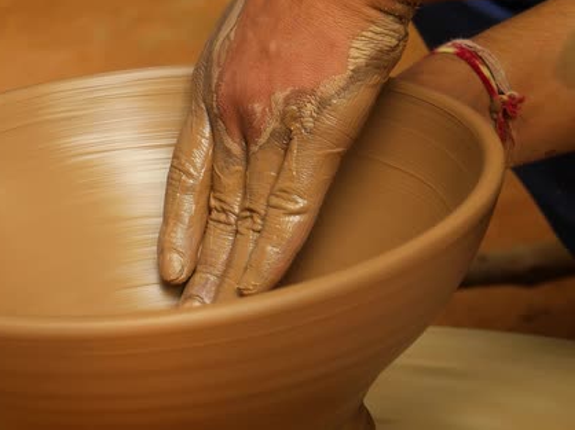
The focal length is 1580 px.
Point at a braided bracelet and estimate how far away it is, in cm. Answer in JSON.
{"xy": [491, 85], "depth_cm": 92.5}
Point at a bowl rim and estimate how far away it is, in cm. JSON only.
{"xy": [145, 319], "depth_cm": 64.7}
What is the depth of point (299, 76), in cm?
82.0
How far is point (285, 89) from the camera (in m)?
0.825
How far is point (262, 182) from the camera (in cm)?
84.8
